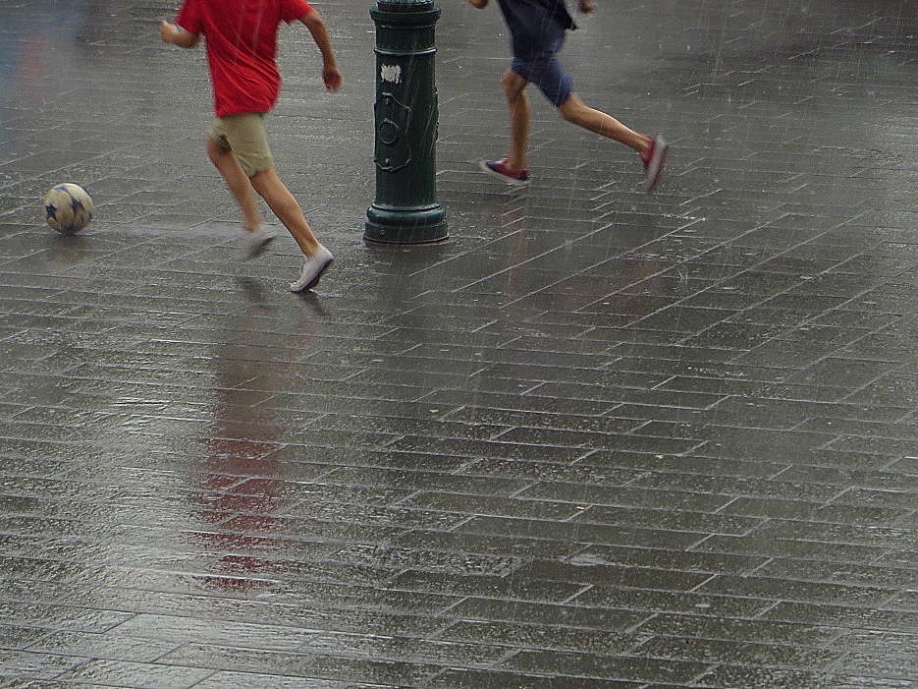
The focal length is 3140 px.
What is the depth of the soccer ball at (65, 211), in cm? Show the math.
Edges: (68, 183), (68, 234)
Physical span ≈ 23.4 cm
Span in the image = 234 - 183 = 51 px
Distance from the camera = focal length * physical span / span in the image = 3140 * 23.4 / 51 = 1440.7 cm
